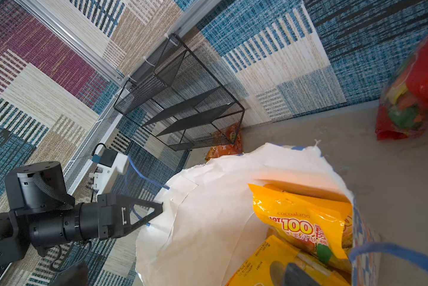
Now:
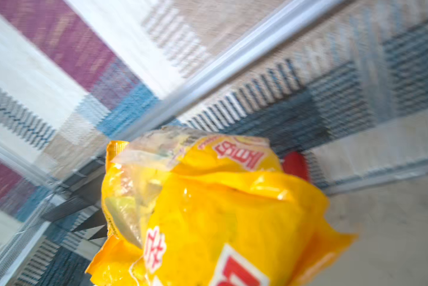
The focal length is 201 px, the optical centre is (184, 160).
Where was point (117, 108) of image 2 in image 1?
out of view
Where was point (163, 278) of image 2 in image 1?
moved
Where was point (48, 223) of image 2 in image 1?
[121, 115]
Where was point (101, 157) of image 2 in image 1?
[175, 34]
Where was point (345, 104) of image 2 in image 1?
out of view
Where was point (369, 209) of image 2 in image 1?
out of view
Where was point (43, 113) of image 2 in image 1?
out of view
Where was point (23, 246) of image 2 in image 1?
[102, 133]
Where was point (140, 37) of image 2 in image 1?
out of view
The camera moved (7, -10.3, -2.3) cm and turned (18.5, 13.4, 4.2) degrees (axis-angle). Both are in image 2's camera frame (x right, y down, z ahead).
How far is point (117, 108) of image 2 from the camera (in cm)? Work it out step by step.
In image 1: out of view, so can't triangulate
Estimated depth ~ 48.9 cm
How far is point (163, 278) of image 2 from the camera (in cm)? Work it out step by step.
In image 1: it moved, so can't triangulate
Estimated depth ~ 6.4 cm
